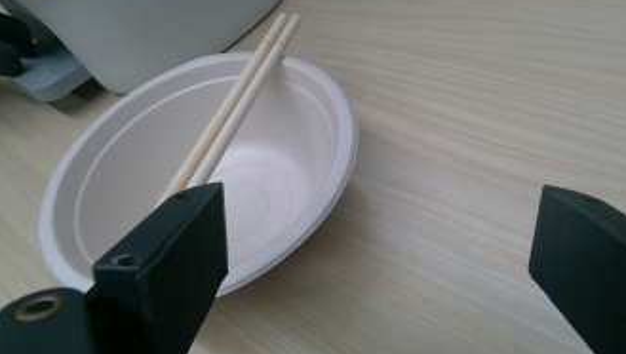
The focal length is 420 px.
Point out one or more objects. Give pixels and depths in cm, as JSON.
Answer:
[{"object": "white bowl", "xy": [278, 166], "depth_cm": 21.5}]

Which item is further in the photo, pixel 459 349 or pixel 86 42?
pixel 86 42

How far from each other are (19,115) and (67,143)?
67mm

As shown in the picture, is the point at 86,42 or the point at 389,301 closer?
the point at 389,301

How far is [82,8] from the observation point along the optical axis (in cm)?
23.3

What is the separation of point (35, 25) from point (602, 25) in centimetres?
36.6

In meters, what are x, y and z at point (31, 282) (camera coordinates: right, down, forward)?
(-0.136, 0.051, 0.208)

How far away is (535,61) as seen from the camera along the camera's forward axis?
0.727 ft

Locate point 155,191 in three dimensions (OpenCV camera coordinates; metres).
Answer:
(-0.078, 0.007, 0.211)

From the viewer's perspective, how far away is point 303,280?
0.174m

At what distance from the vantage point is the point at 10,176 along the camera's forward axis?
26.6 centimetres

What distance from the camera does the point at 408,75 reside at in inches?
9.39

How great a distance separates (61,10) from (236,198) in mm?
145

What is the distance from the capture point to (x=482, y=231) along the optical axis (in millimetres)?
168

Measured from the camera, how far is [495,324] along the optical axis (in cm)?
14.5

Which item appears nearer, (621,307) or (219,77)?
(621,307)

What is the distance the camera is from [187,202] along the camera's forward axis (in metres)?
0.086

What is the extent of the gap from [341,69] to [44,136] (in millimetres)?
202
